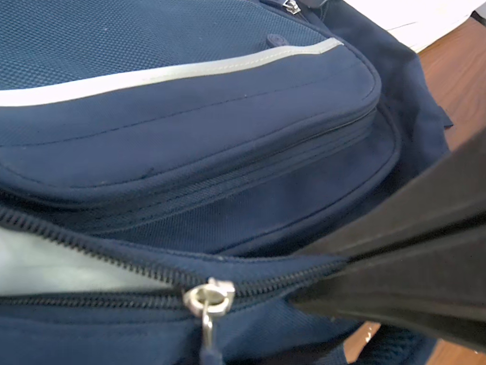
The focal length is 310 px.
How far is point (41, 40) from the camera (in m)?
0.137
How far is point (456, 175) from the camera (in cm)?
7.2
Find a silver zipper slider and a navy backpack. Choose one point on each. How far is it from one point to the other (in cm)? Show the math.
Silver zipper slider: at (209, 299), depth ≈ 8.6 cm
Navy backpack: at (84, 102), depth ≈ 12.6 cm
Difference in the image plane ≈ 7.8 cm
Depth difference = 12.6 - 8.6 = 4.0 cm
Straight-line distance = sqrt(difference in the image plane^2 + depth difference^2) = sqrt(7.8^2 + 4.0^2) = 8.8 cm
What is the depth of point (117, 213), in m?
0.115
